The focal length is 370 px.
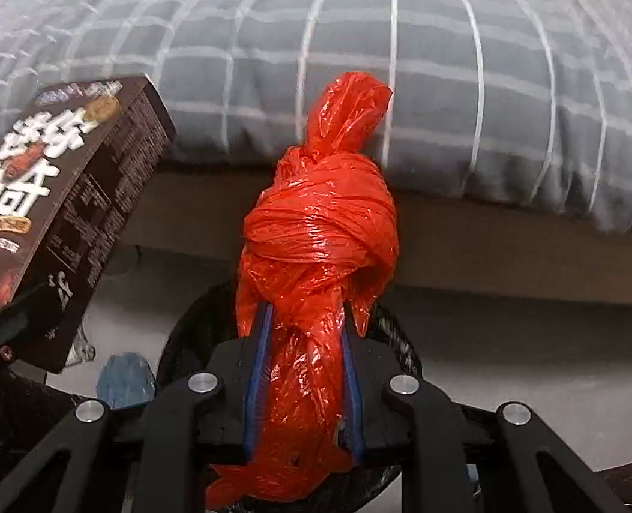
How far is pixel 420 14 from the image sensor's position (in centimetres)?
17.8

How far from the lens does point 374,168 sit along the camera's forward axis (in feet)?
0.458

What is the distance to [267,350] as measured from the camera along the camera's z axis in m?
0.095

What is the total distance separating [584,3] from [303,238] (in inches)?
14.02

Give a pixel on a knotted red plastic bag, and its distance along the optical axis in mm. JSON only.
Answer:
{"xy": [319, 252], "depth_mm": 116}

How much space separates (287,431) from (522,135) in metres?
0.185

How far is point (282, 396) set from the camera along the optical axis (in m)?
0.098

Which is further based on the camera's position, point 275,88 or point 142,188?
point 275,88

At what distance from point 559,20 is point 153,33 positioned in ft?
0.957

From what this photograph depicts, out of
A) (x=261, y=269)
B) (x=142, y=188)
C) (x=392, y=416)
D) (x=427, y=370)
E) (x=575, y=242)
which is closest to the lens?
(x=392, y=416)

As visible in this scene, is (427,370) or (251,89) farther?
(427,370)

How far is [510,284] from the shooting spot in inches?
14.05

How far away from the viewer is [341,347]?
0.099 m

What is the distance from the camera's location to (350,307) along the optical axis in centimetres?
11.3

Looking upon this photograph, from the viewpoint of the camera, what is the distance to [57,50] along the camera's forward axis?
21.2cm

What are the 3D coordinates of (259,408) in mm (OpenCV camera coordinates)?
(-13, 35, 80)

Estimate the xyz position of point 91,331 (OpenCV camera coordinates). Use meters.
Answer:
(-0.462, 0.166, 0.656)
